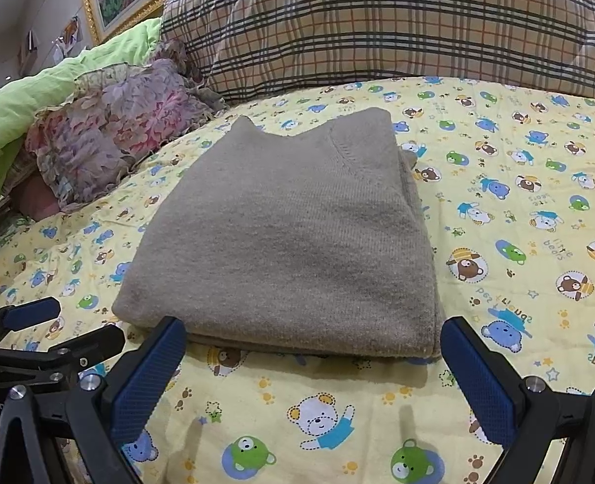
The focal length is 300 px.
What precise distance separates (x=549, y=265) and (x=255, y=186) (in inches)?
9.17

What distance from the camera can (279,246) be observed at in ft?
0.587

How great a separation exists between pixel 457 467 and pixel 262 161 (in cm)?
26.1

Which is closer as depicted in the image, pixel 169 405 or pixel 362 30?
pixel 169 405

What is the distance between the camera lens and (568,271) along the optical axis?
0.159 metres

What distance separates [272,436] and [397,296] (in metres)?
0.099

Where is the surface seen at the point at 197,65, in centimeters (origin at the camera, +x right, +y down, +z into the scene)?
(-25.1, -43.0, 63.0)

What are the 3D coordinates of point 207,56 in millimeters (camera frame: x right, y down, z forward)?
(-216, -426, 592)

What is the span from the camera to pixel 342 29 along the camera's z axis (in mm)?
442

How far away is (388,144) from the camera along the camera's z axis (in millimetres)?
236

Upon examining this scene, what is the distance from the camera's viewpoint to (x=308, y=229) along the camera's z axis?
17.8cm

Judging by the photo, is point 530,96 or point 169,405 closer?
point 169,405

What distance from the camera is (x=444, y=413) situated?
0.411ft

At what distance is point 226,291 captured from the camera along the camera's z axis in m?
0.175

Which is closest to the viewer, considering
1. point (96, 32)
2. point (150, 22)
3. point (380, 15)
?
point (380, 15)

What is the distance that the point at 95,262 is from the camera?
0.322 m

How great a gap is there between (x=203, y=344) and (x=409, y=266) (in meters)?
0.145

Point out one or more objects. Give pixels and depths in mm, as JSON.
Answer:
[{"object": "plaid pillow", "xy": [439, 9], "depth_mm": 349}, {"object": "floral cushion", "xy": [119, 132], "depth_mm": 514}, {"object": "yellow bear-print quilt", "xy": [538, 251], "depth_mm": 188}, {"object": "grey knit garment", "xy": [286, 241], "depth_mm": 178}]
